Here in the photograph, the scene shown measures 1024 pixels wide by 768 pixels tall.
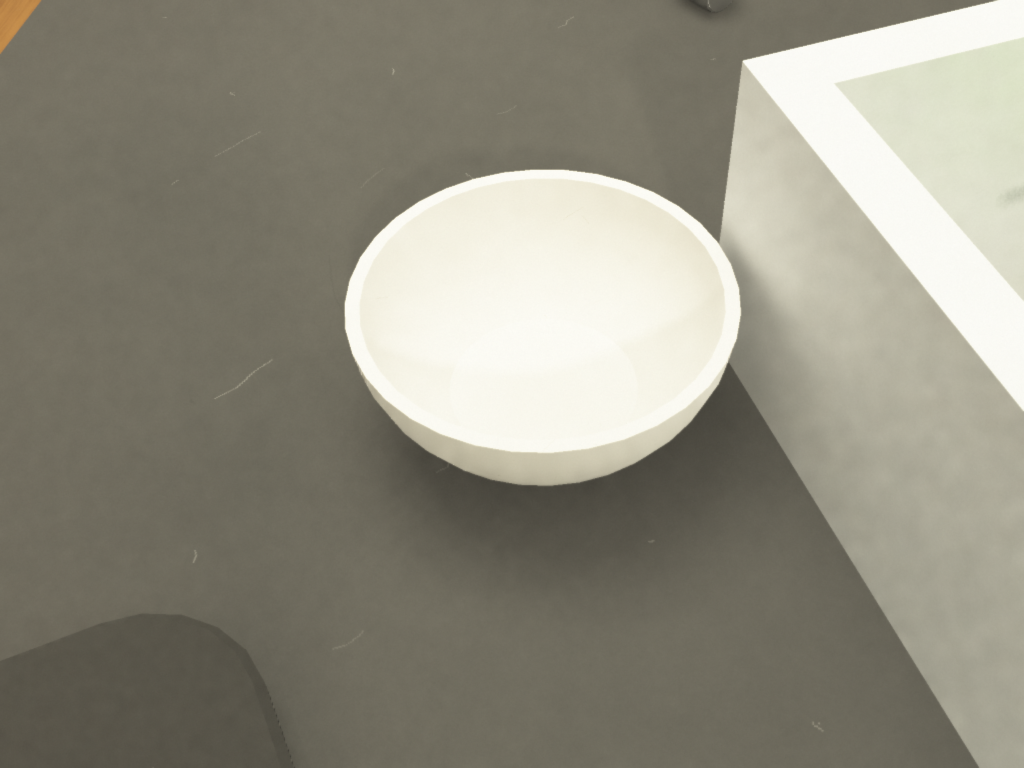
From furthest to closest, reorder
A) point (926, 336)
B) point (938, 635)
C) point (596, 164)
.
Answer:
1. point (596, 164)
2. point (938, 635)
3. point (926, 336)

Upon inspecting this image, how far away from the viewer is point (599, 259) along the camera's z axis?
0.289 meters

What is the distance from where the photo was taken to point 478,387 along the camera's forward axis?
279mm

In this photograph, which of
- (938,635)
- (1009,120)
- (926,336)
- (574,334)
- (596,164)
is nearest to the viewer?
(926,336)

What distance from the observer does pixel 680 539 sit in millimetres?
255

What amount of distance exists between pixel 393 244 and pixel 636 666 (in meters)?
0.104

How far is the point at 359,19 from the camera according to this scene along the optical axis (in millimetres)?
385

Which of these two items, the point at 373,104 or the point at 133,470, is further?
the point at 373,104

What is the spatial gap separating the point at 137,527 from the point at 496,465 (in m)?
0.082

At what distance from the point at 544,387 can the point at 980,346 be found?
0.365 ft

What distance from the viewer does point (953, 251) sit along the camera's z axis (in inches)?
7.91

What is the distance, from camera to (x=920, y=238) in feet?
0.667

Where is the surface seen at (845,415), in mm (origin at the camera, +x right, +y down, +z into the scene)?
(64, 6, 235)

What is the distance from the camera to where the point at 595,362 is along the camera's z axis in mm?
283

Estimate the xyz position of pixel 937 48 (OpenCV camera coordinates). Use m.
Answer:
(0.082, -0.065, 0.238)

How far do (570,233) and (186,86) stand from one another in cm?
14.4

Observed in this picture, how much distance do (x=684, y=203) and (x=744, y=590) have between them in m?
0.117

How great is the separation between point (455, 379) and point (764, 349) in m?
0.069

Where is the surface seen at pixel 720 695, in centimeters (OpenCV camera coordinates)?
(3.9, 5.9, 23.2)

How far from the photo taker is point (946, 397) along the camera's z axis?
19.8 centimetres

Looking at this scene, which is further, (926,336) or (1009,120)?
(1009,120)

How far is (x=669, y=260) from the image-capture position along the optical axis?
0.910 ft

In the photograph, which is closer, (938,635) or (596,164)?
(938,635)
